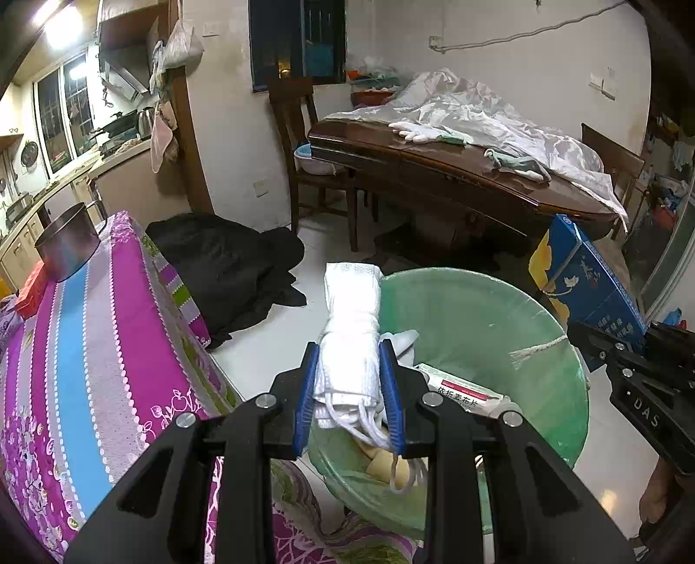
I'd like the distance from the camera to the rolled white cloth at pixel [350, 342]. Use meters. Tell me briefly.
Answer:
About 0.110m from the camera.
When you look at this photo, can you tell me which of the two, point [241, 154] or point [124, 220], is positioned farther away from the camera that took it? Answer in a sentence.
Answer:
I think point [241, 154].
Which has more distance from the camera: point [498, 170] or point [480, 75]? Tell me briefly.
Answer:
Point [480, 75], by depth.
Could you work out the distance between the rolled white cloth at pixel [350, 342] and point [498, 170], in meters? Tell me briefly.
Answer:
Somewhere around 0.533m.
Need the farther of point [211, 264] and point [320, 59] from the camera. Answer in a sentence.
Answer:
Point [320, 59] lies farther out.
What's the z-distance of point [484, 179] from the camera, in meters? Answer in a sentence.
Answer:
It's 0.419m away.
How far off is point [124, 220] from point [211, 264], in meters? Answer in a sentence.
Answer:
It comes to 0.672m.
